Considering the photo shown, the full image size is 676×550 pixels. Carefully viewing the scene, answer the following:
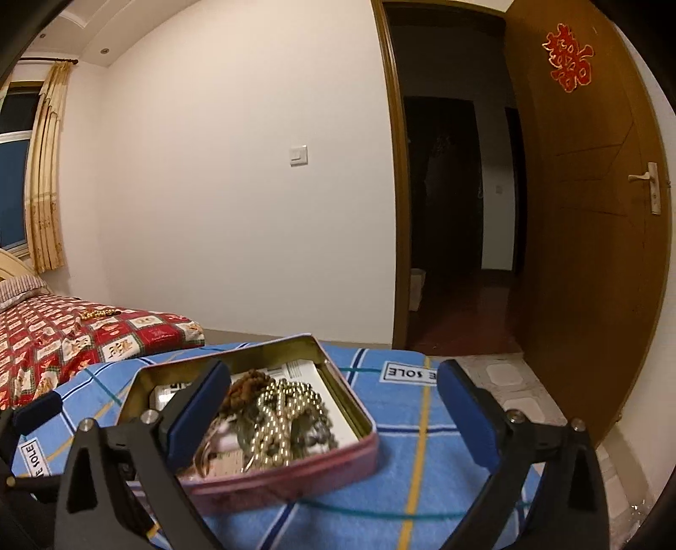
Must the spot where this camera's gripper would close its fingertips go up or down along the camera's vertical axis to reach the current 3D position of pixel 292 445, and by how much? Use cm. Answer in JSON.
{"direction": "down", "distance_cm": 7.5}

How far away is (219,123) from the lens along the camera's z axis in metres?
1.110

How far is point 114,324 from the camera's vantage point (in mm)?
431

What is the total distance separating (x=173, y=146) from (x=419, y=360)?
5.549 feet

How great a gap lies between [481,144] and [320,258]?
2.377m

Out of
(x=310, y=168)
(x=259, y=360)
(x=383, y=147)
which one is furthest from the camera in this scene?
(x=310, y=168)

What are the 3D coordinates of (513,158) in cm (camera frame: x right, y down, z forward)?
(203.9, -146.0, 207.6)

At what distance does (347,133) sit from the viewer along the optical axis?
3.406 ft

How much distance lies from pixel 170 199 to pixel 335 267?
110.3cm

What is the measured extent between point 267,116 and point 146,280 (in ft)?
4.490

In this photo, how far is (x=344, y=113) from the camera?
3.299 feet

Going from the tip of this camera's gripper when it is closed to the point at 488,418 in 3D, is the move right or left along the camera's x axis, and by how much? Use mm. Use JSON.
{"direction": "right", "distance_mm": 50}

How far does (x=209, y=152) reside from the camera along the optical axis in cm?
117.4

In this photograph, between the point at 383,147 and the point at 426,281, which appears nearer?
the point at 383,147

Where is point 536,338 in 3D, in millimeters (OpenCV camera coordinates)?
(1085, 258, 1027)

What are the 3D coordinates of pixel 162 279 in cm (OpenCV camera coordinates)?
(-113.9, -6.6, 149.1)

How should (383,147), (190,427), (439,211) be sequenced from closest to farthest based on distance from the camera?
1. (190,427)
2. (383,147)
3. (439,211)

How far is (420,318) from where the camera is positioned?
5.883 ft

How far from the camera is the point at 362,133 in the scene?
1026mm

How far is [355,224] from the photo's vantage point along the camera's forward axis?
3.843ft

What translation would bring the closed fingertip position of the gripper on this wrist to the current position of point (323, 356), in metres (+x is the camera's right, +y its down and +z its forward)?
(-0.008, 0.026, 0.109)

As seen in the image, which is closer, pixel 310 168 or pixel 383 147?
pixel 383 147

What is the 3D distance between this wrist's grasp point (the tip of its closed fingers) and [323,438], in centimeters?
8.2

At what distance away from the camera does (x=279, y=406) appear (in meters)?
0.184

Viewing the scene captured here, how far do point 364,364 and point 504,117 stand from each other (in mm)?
3259

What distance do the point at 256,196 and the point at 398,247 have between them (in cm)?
74.1

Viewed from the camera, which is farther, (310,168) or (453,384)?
(310,168)
